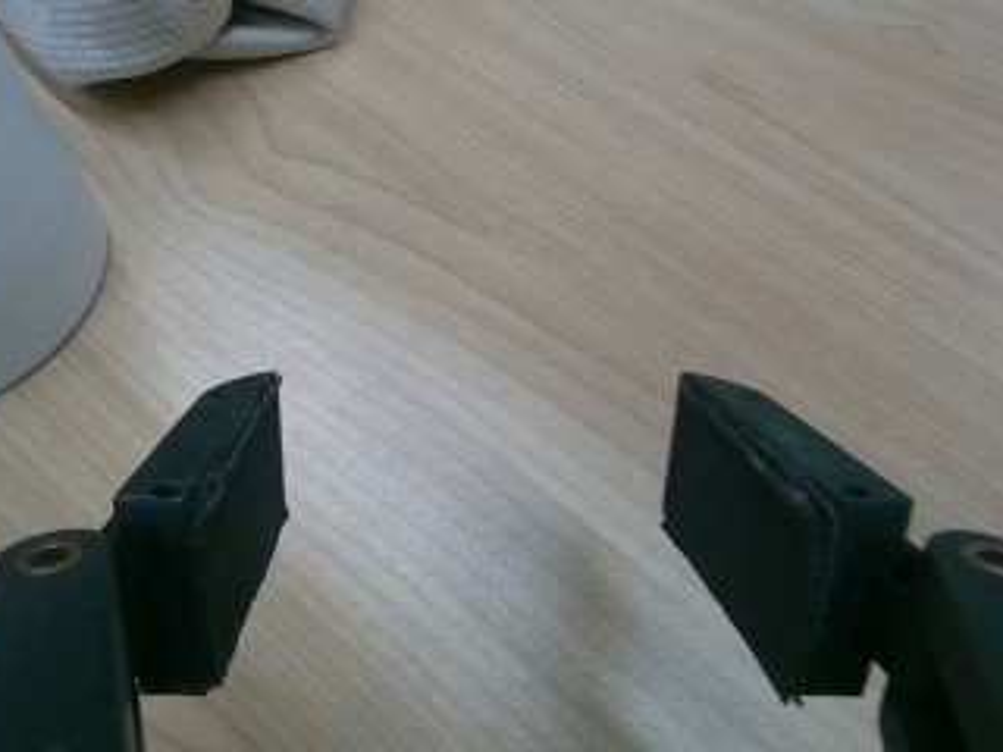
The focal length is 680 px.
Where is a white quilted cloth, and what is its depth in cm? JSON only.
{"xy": [98, 39], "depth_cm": 17.8}
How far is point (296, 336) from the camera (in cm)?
16.0
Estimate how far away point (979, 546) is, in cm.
6.4
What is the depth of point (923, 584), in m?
0.063
